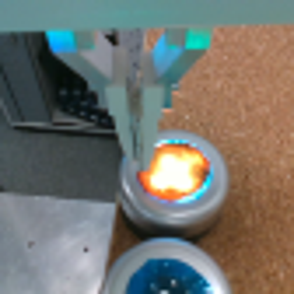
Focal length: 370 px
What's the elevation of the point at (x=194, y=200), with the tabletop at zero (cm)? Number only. 3.7
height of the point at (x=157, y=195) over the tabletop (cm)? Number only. 3.9
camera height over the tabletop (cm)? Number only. 22.5
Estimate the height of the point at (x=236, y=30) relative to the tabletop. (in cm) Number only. 0.0
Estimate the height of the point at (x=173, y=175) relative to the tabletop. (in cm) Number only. 4.2
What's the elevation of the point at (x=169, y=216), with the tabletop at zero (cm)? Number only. 3.5
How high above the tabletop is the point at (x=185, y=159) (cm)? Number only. 4.2
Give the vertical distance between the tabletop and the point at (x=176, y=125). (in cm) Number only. 0.0
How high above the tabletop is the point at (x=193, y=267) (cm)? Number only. 4.0
